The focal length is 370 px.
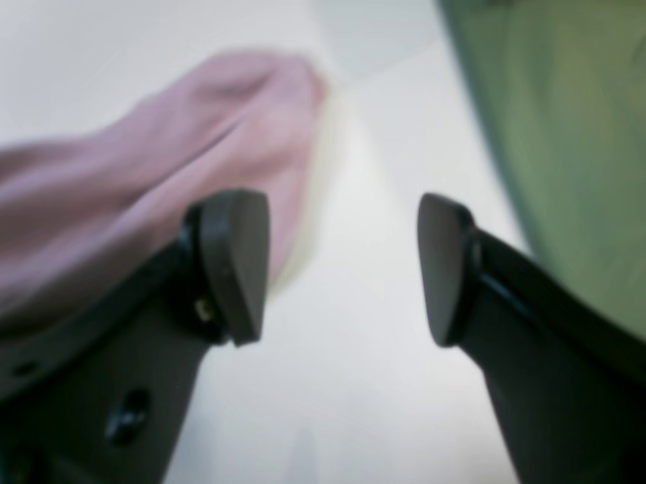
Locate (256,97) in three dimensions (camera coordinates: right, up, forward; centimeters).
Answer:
(-4.6, 10.1, 26.1)

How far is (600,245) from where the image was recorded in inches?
10.02

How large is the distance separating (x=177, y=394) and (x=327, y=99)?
23.2 centimetres

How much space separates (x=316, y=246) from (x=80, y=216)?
13.8 centimetres

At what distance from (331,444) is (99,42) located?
0.980ft

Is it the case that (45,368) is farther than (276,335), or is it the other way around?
(276,335)

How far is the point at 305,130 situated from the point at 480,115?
0.136 metres

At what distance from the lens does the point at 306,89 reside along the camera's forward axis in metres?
0.267

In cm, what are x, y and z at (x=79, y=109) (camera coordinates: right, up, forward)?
(-15.5, 8.4, 24.2)

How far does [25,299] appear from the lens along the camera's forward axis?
0.196 m

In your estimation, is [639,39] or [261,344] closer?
[261,344]

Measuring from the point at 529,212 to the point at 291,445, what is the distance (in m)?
0.218

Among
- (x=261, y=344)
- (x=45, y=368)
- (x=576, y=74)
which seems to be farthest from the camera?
(x=576, y=74)

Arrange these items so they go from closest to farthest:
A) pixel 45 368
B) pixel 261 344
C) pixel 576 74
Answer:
pixel 45 368 → pixel 261 344 → pixel 576 74

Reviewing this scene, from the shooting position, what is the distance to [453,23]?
30.2cm

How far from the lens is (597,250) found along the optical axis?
0.829 feet

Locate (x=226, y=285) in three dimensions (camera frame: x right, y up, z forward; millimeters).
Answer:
(-22, -10, 84)

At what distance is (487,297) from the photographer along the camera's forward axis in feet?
0.248

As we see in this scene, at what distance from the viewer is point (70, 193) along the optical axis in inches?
8.81

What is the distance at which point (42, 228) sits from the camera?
0.220 metres

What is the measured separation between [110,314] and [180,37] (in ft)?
0.862

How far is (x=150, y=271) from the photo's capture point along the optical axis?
0.264 ft
